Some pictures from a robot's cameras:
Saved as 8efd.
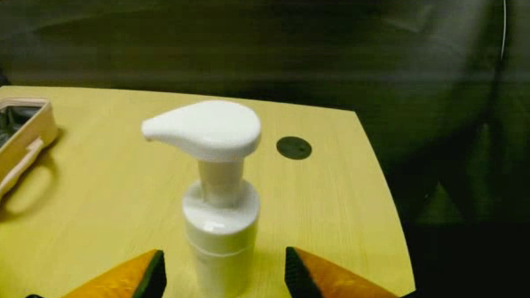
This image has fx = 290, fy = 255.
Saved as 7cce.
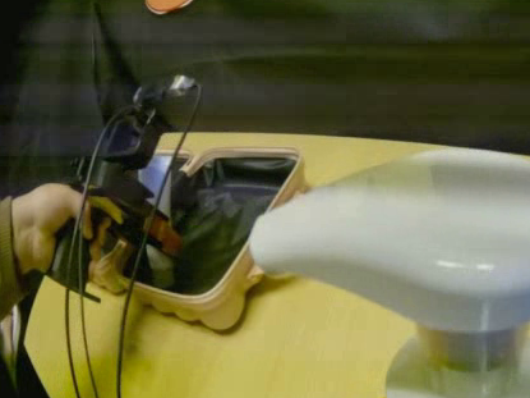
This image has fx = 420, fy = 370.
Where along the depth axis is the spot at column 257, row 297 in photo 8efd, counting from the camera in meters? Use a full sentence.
The spot at column 257, row 297 in photo 8efd sits 0.233 meters from the camera.
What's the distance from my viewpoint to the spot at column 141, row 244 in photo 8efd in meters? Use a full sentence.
The depth of the spot at column 141, row 244 in photo 8efd is 0.264 meters.
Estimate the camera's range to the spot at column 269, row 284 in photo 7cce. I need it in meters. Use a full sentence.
From the lens, the spot at column 269, row 284 in photo 7cce is about 0.542 meters away.
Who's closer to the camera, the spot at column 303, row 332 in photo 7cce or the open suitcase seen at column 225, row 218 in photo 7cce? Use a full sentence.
Between the spot at column 303, row 332 in photo 7cce and the open suitcase seen at column 225, row 218 in photo 7cce, the one that comes first in depth is the spot at column 303, row 332 in photo 7cce.
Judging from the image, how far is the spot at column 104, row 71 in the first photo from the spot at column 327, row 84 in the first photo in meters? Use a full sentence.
A straight line from the spot at column 104, row 71 in the first photo to the spot at column 327, row 84 in the first photo would be 0.487 meters long.
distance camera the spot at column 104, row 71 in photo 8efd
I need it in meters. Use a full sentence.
The estimated depth of the spot at column 104, row 71 in photo 8efd from the camera is 0.563 meters.
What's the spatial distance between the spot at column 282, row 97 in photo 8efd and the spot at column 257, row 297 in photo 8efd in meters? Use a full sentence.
A string stretched from the spot at column 282, row 97 in photo 8efd to the spot at column 257, row 297 in photo 8efd would measure 0.453 meters.
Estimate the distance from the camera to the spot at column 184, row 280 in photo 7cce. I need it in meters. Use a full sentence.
The spot at column 184, row 280 in photo 7cce has a depth from the camera of 0.525 meters.
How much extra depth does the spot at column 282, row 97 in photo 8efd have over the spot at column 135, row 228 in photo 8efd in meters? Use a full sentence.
The camera's distance to the spot at column 282, row 97 in photo 8efd is greater than its distance to the spot at column 135, row 228 in photo 8efd by 0.314 meters.
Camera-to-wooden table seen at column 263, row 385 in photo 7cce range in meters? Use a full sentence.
Relative to the camera, the wooden table seen at column 263, row 385 in photo 7cce sits at a depth of 0.414 meters.
